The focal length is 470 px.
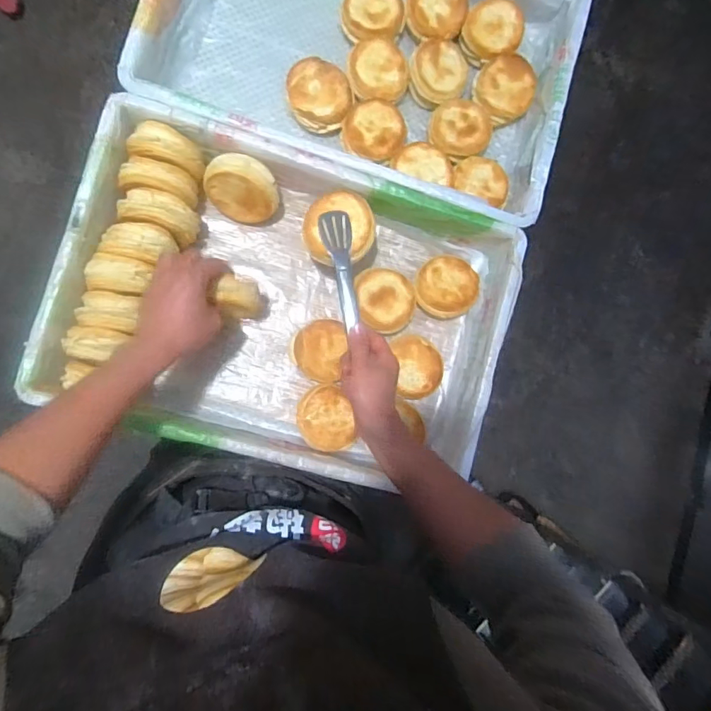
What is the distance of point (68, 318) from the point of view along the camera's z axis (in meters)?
0.607

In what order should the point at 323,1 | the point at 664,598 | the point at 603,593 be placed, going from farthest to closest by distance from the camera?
the point at 664,598, the point at 603,593, the point at 323,1

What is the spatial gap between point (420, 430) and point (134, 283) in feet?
1.488

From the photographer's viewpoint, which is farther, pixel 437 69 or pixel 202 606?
pixel 437 69

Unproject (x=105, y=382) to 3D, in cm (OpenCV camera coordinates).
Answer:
(-25.6, 2.7, 47.6)

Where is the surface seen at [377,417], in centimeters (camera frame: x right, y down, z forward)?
(2.7, 7.5, 56.7)

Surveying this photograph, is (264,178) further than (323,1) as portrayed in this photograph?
No

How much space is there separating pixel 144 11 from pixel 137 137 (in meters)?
0.159

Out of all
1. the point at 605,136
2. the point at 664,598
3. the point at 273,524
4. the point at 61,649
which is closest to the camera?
the point at 61,649

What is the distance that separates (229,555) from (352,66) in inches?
28.10

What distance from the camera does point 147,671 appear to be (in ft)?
0.866

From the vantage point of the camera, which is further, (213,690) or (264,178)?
(264,178)

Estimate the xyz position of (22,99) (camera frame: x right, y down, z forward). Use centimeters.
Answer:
(-107.3, -82.7, 150.1)

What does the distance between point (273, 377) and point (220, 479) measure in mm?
232

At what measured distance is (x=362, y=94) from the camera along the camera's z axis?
2.414 feet

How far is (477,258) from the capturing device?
0.764 metres

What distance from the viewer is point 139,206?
62.0cm

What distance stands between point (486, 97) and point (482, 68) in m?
0.061

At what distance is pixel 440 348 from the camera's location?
76.3 centimetres

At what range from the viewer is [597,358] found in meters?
1.764

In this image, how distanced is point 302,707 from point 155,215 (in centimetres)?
58.7

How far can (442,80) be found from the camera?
2.459ft

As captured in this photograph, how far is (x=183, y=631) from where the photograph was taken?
298mm
